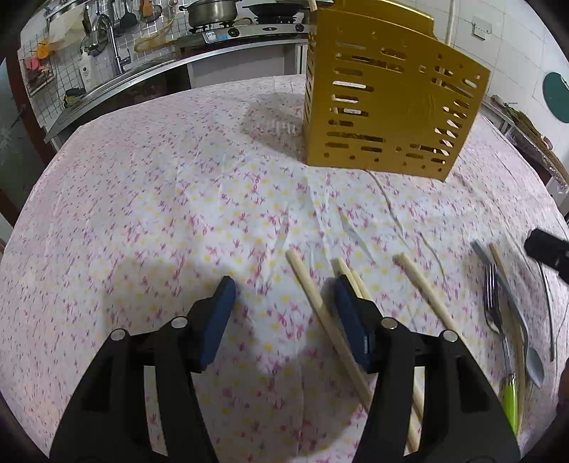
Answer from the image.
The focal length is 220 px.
What's the spatial distance between the point at (x=293, y=363) and the point at (x=122, y=371)? (Unit: metres) Digits only.
0.081

What's the spatial distance between the point at (x=390, y=113) and the point at (x=230, y=175)? (Unit: metres) Digits only.
0.137

What's the spatial distance between the point at (x=368, y=328) and the point at (x=441, y=182)? (Unit: metres) Digits only.
0.188

Which of the point at (x=368, y=328) and the point at (x=441, y=182) is the camera farther from?
point at (x=441, y=182)

Tell me: the point at (x=390, y=113) or the point at (x=145, y=372), which is nearer the camera?
point at (x=145, y=372)

The point at (x=230, y=175) vs the point at (x=293, y=363): is the first one nearer the camera? (Y/N)
N

